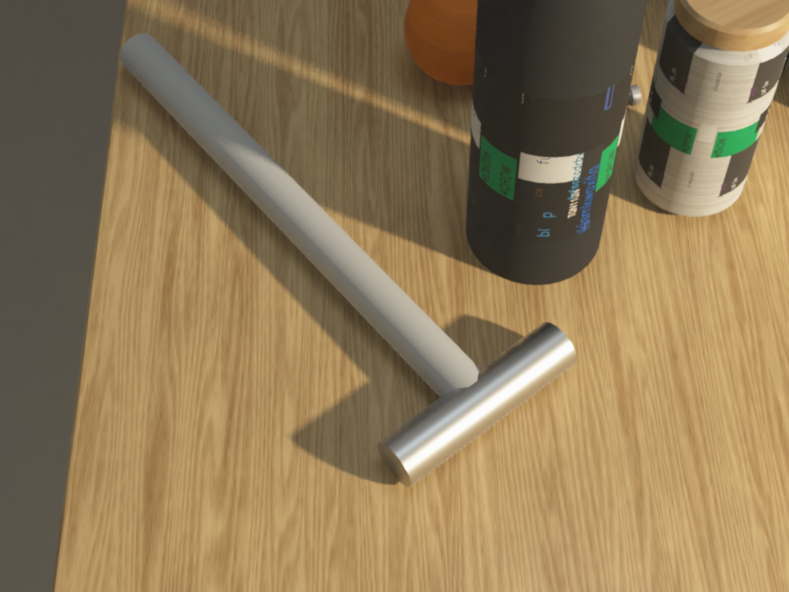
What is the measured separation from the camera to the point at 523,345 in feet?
2.215

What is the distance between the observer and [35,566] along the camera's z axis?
5.029 feet

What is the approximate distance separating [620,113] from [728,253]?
0.142 metres

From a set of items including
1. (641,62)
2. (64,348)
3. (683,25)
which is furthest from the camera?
(64,348)

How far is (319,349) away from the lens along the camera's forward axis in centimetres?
70.5

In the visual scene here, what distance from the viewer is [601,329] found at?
0.709 metres

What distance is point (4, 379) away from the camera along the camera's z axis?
1.672 m

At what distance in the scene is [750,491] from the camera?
0.656 meters

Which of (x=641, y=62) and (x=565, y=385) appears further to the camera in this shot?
(x=641, y=62)

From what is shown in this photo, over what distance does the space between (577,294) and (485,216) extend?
7.0 cm

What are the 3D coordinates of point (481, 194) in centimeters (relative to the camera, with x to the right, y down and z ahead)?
(4.5, -5.3, 68.7)

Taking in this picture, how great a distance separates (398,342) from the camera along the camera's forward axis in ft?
2.246

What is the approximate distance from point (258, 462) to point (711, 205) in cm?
28.7

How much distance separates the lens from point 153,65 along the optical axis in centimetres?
78.7

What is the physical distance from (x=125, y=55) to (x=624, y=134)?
30.3cm

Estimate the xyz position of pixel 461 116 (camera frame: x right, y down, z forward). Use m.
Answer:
(0.040, -0.108, 0.794)

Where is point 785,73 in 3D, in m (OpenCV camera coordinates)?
(0.239, -0.136, 0.809)

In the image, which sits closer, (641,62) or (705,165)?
(705,165)

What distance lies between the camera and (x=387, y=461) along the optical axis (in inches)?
25.89

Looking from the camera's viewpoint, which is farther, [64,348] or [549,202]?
[64,348]

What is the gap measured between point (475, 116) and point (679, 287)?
15.9 centimetres

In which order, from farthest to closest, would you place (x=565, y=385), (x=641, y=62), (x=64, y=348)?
1. (x=64, y=348)
2. (x=641, y=62)
3. (x=565, y=385)

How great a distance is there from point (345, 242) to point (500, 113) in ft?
0.427
